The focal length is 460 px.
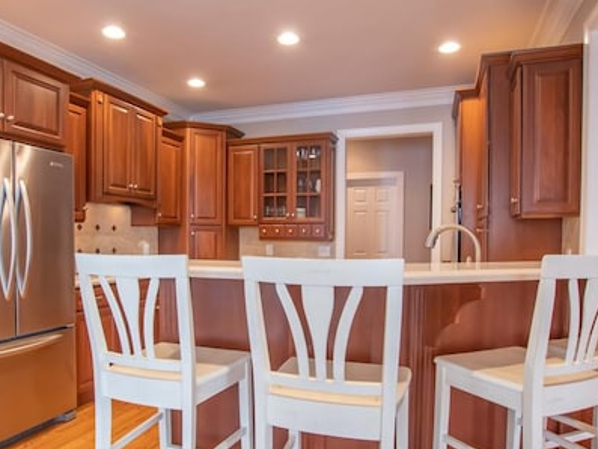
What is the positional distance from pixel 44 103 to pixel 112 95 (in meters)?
0.90

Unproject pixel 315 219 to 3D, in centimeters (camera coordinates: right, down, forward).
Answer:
(16, -4, 470)

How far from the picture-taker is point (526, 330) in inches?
76.7

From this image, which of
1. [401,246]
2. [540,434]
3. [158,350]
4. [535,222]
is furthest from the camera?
[401,246]

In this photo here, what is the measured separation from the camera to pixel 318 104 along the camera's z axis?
16.0ft

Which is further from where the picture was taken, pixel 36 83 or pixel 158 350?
pixel 36 83

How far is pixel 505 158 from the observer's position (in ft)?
9.67

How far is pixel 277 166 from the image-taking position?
4.83m

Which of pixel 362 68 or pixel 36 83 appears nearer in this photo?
pixel 36 83

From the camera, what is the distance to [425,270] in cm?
172

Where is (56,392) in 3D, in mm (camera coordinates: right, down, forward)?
(-1478, 1025, 2671)

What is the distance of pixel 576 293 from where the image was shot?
131 centimetres

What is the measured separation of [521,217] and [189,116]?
3816mm

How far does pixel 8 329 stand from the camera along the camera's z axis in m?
2.39

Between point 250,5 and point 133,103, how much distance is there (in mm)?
1471

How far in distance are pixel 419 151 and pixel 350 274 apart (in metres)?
5.24

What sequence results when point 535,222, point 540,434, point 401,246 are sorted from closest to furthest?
point 540,434, point 535,222, point 401,246

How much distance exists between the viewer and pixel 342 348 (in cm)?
121

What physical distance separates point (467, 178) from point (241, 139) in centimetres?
240

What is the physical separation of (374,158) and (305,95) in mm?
1891

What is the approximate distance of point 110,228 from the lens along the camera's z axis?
4015 millimetres

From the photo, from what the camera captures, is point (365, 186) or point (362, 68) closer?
point (362, 68)

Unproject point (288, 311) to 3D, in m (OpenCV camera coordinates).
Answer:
(-0.03, 0.24, 1.22)
